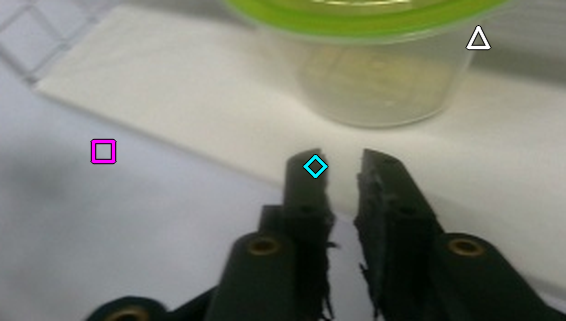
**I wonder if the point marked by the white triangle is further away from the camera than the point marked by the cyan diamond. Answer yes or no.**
yes

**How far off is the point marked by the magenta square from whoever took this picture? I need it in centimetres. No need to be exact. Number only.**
21

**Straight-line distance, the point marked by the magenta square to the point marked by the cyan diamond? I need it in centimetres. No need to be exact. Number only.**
14

